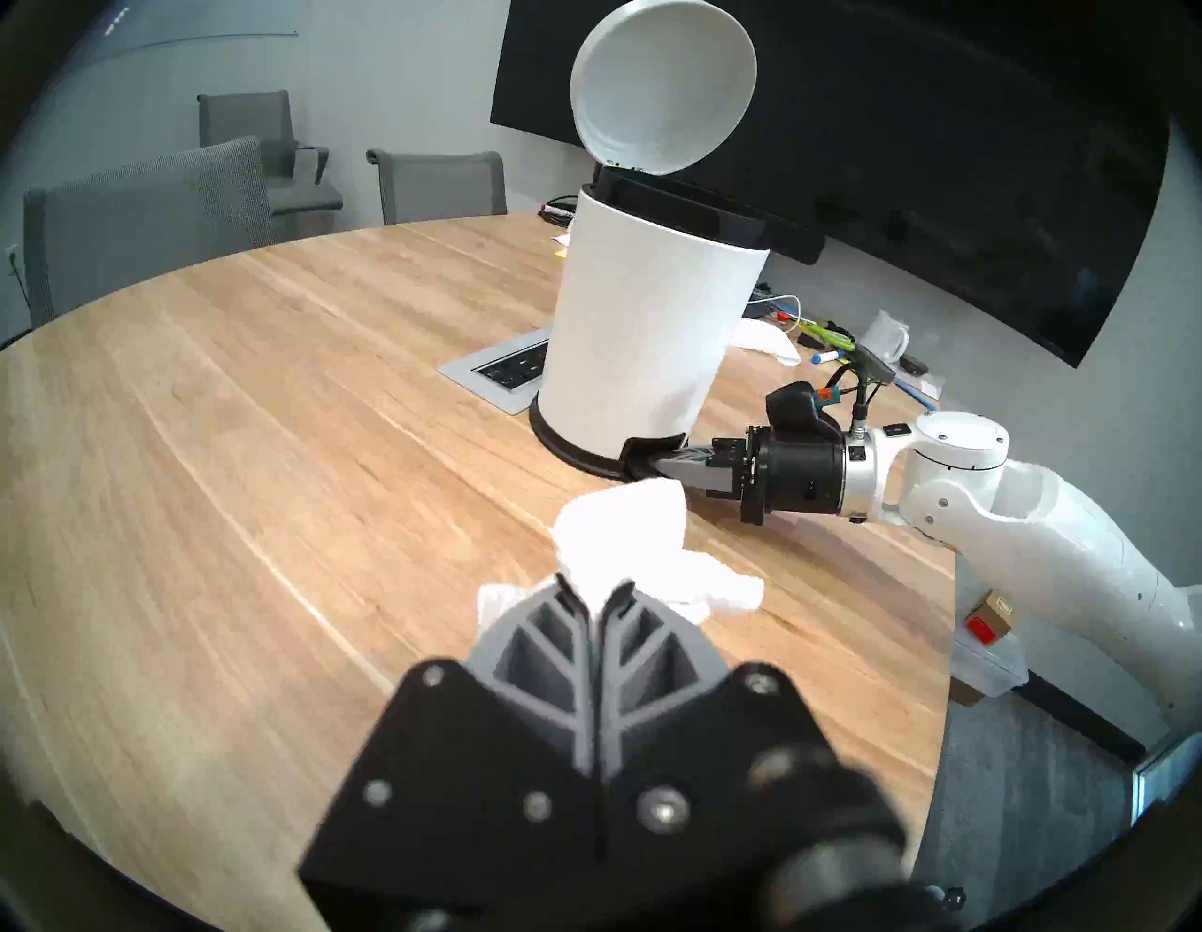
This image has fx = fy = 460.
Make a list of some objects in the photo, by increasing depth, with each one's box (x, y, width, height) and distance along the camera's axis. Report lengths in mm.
white trash can: [530, 0, 239, 477]; 334 mm
white mug: [858, 310, 51, 55]; 969 mm
gray mesh chair: [366, 149, 141, 76]; 983 mm
clear plastic bin: [950, 621, 79, 76]; 1110 mm
brown cardboard box: [966, 590, 52, 56]; 1121 mm
brown cardboard box: [949, 677, 35, 30]; 1201 mm
gray mesh chair: [197, 90, 146, 125]; 1653 mm

